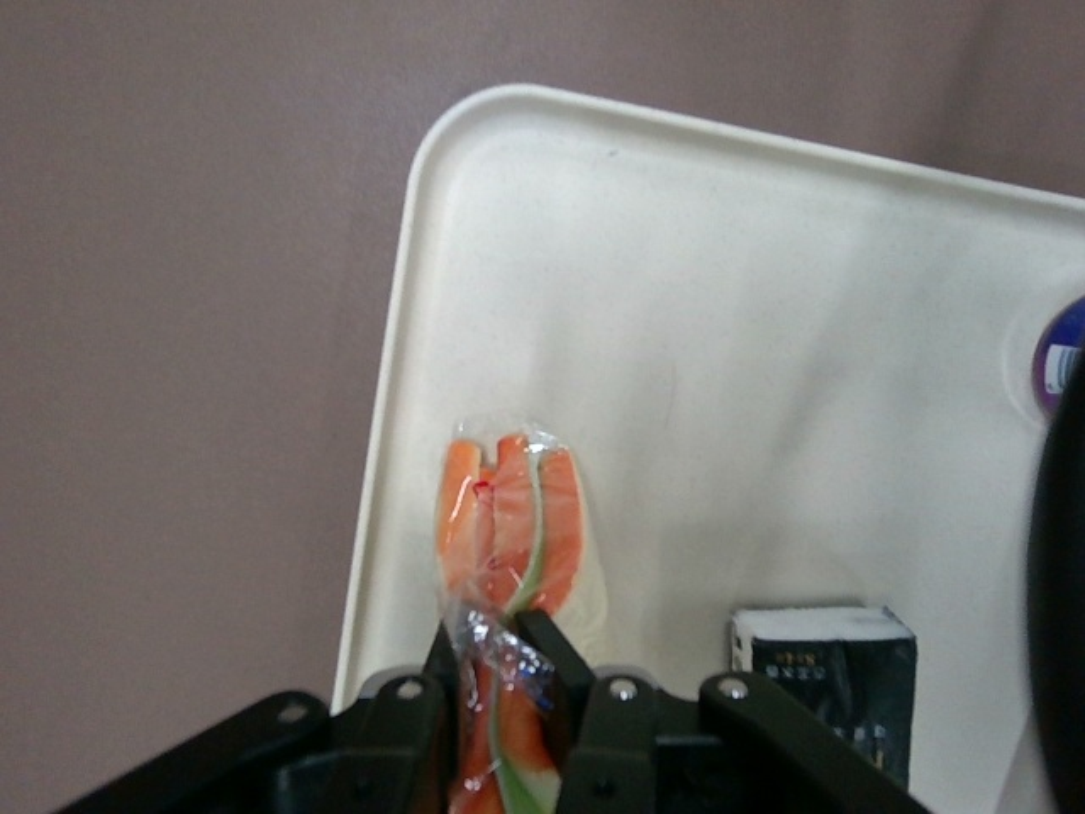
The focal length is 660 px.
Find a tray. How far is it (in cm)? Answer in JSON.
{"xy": [773, 334], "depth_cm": 21.2}
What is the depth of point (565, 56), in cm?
19.9
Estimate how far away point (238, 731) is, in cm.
9.8
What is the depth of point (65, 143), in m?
0.20
